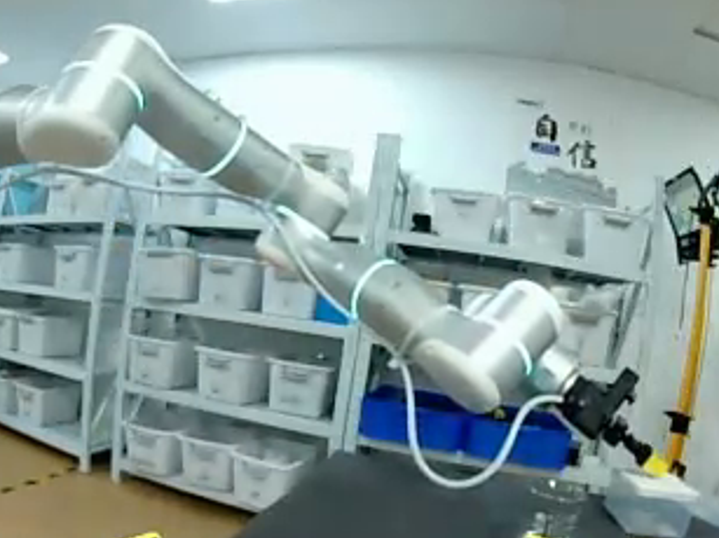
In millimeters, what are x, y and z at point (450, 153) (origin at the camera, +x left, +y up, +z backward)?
(-480, 629, -2568)

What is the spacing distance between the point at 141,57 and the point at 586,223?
1.788 metres

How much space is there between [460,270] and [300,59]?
1.647 m

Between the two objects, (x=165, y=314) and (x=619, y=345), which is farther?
(x=165, y=314)

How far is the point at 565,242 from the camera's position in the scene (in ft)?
6.292

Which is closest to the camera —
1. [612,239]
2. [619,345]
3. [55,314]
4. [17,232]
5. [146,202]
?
[612,239]

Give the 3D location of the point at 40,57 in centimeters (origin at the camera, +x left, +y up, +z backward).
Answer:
(236.9, 177.7, -298.9)

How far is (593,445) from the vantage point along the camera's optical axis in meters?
2.118

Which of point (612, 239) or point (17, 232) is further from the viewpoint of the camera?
point (17, 232)

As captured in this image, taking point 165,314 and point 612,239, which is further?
point 165,314

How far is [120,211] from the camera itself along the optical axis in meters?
2.452

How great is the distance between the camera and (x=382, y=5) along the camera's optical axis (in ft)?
7.877

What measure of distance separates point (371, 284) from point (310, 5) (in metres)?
2.385

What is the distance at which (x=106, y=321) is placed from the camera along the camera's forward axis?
2.527m

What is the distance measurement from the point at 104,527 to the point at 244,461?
68.8 centimetres

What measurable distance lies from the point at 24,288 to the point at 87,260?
56.4 centimetres

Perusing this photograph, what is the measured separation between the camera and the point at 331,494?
0.559 meters

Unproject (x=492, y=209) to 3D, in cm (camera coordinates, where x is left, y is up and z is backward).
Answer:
(-55.8, 26.5, -203.7)

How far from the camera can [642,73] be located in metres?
2.337

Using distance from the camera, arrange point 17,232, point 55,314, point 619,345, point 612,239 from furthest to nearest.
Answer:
point 17,232, point 55,314, point 619,345, point 612,239

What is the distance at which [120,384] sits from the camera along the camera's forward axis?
7.219 ft

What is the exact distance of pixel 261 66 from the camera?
115.96 inches

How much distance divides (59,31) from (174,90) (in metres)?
3.110
